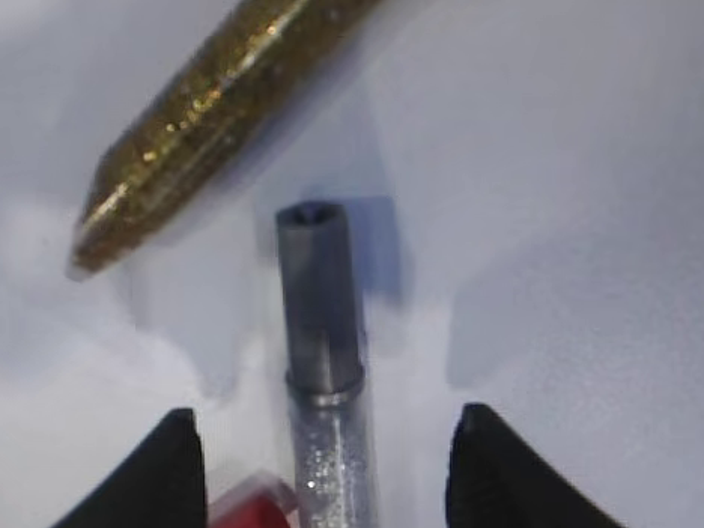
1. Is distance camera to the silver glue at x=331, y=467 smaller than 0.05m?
Nope.
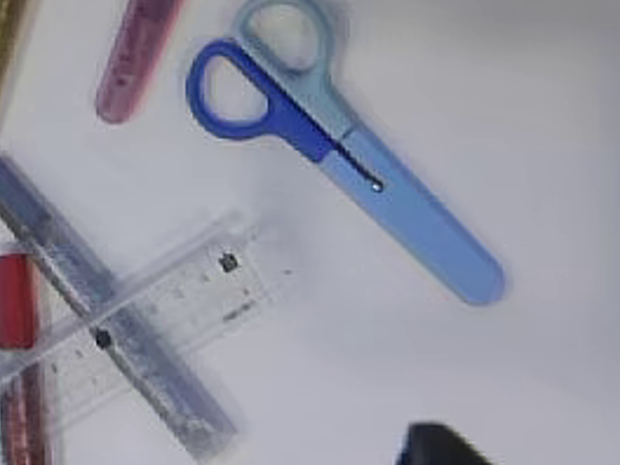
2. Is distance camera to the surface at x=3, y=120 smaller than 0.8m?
Yep.
